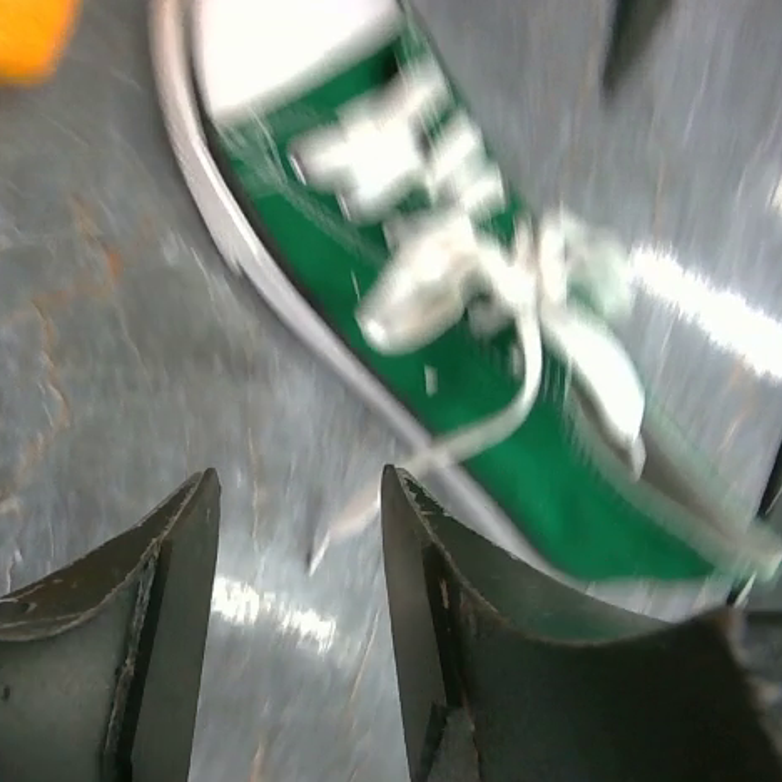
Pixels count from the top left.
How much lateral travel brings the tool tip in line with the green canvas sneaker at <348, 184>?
Estimate: 1.4 cm right.
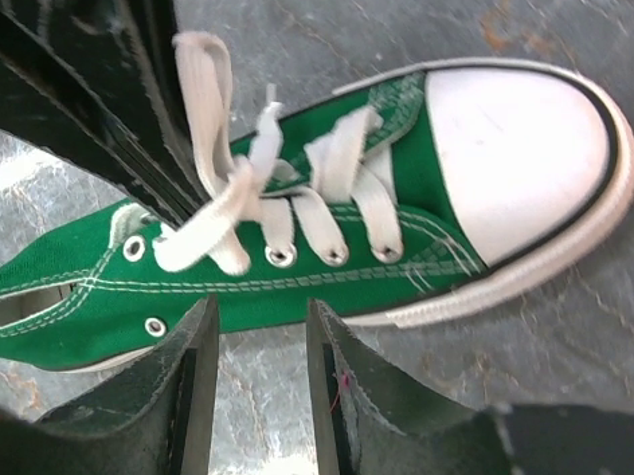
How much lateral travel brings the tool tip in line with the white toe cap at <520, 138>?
Estimate: 7.9 cm right.
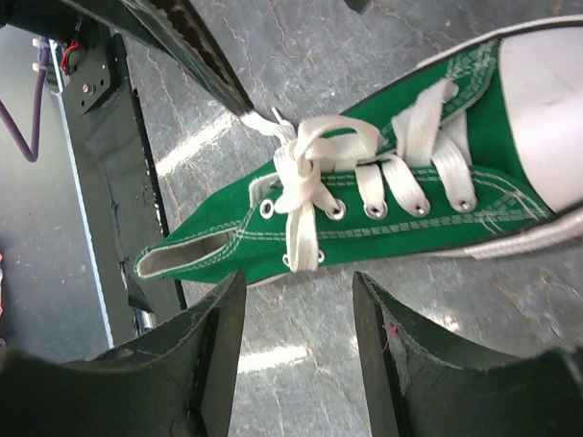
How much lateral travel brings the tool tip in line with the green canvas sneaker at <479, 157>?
Estimate: 6.9 cm right.
